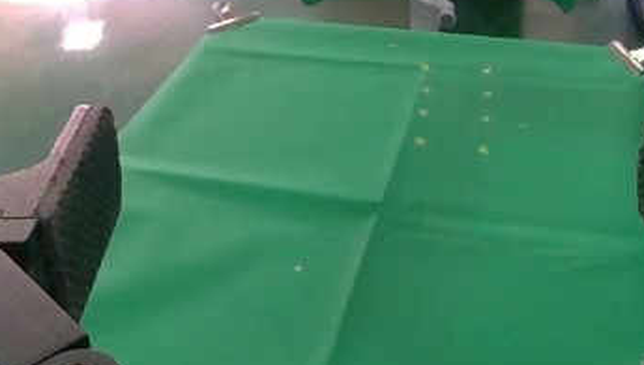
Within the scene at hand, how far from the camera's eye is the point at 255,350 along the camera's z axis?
2.299 ft

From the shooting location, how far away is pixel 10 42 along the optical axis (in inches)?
88.99

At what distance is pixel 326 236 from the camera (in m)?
0.801

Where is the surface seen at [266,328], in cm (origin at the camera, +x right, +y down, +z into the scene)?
(-4.7, 12.3, 71.9)

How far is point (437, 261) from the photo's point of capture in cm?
77.7

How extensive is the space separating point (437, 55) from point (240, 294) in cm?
46.3

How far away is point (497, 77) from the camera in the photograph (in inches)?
39.69

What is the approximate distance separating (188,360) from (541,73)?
0.572m

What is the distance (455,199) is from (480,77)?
0.234 metres

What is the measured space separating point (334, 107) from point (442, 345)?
354 millimetres

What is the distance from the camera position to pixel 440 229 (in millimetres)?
808

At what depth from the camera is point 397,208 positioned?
32.69 inches

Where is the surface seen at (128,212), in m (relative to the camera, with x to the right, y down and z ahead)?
(-0.195, 0.028, 0.828)

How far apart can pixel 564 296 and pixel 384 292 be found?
160 mm

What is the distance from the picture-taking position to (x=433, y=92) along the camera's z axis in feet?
3.217

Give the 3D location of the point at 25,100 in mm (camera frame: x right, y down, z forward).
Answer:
(-750, -211, 2048)

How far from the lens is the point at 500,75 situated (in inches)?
39.66
